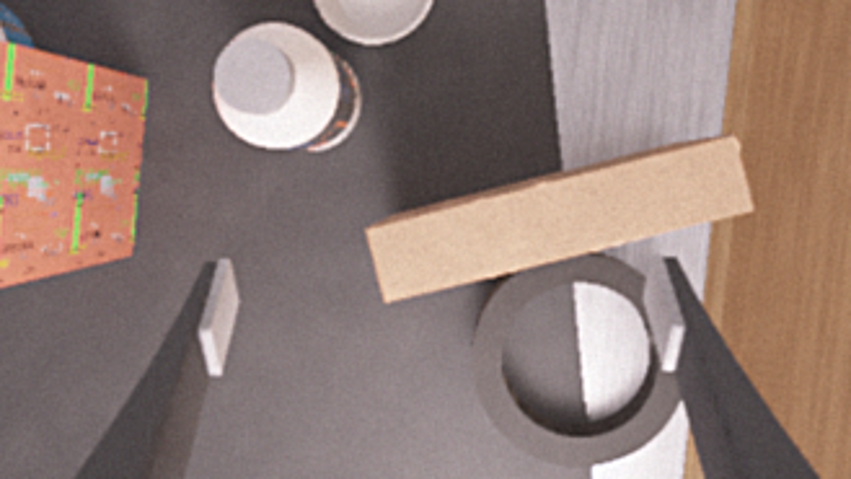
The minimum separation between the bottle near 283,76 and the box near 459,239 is 0.048 meters.
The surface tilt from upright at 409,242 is 90 degrees.
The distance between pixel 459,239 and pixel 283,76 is 0.095 meters.
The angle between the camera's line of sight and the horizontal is 84 degrees.
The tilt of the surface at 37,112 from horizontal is 90 degrees.
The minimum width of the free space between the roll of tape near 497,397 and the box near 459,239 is 0.008 meters.
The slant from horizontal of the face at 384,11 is 0 degrees.
